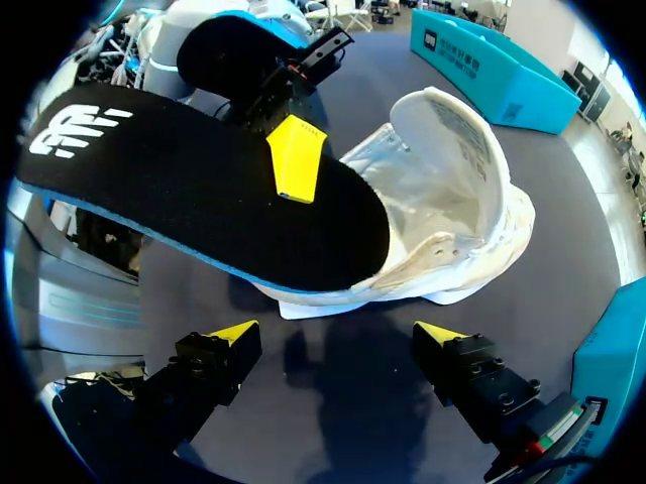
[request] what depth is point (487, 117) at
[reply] 10.1 inches.
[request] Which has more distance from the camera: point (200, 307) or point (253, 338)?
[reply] Point (200, 307).
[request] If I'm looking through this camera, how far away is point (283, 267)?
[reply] 3.3 inches.
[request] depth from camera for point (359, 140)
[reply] 10.1 inches.
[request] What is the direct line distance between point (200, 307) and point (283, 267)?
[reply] 7.9 inches.
